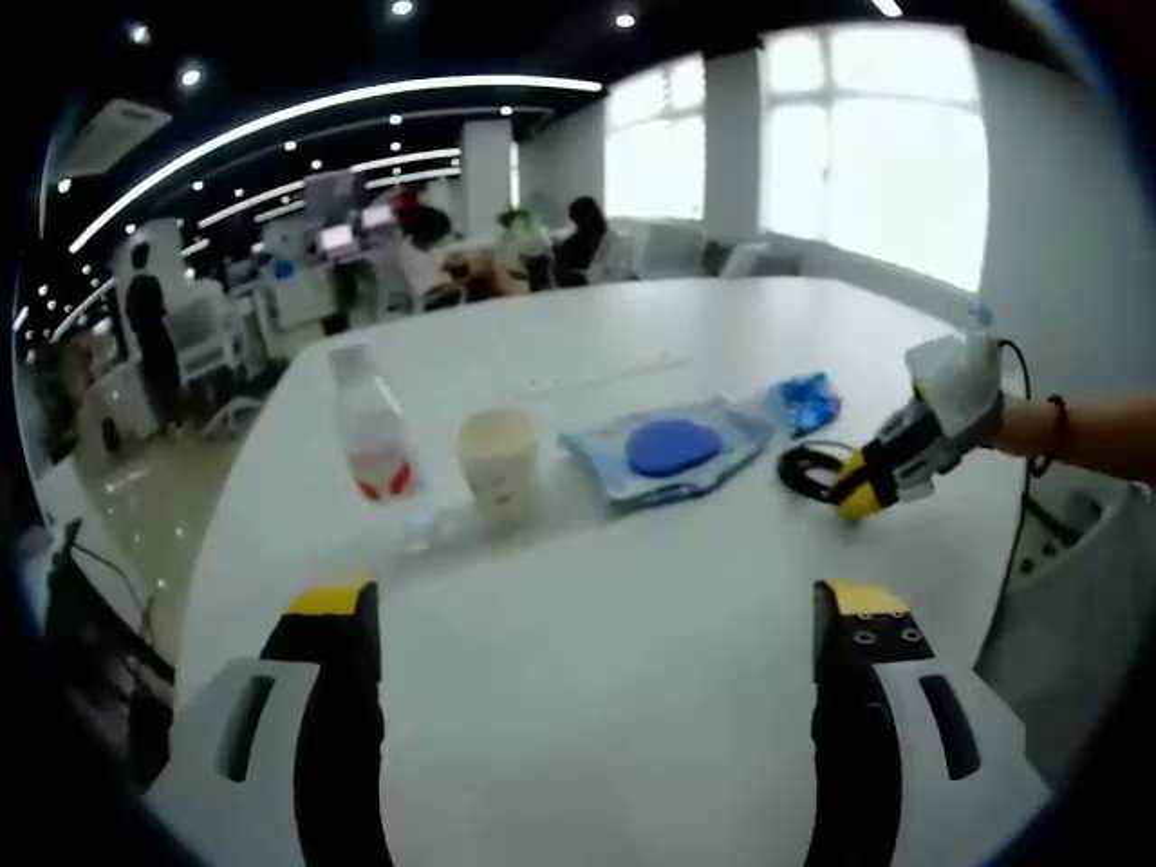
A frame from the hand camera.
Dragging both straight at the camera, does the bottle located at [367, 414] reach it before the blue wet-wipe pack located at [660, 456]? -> yes
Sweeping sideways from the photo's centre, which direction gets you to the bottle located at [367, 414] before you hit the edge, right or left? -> left
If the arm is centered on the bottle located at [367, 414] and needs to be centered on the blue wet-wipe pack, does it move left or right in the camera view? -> right
